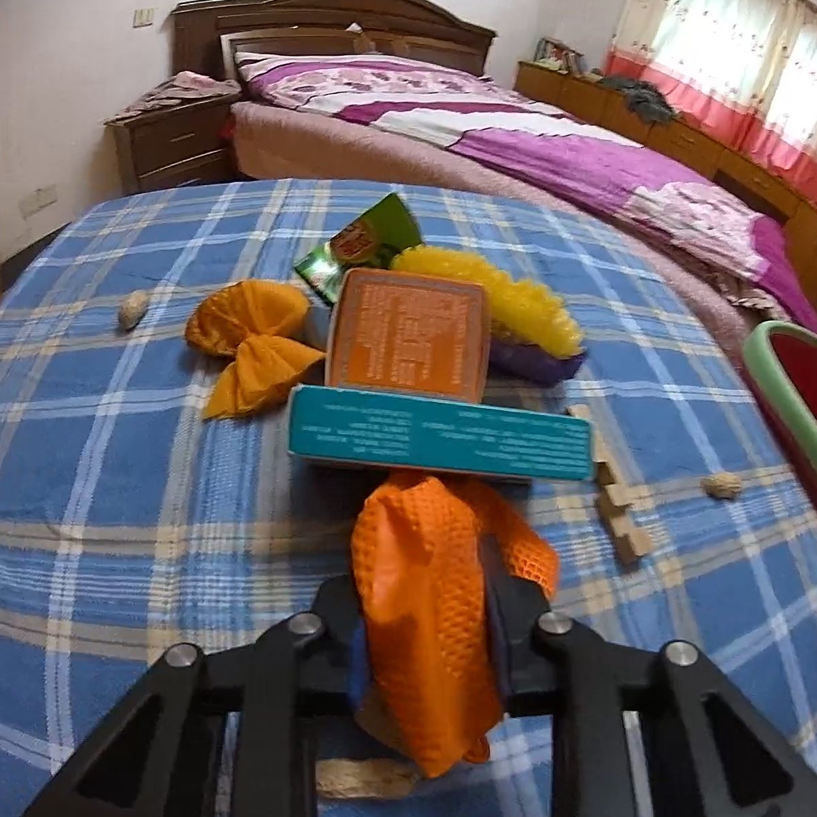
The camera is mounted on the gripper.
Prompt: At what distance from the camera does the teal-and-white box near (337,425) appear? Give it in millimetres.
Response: 110 millimetres

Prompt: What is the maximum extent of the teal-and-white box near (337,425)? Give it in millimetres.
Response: 87 millimetres

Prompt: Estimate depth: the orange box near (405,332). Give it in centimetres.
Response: 12.8 centimetres

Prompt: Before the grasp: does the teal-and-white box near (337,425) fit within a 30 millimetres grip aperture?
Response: Yes

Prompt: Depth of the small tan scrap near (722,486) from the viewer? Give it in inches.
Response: 7.0 inches

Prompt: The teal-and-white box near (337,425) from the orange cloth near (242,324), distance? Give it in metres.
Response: 0.095 metres

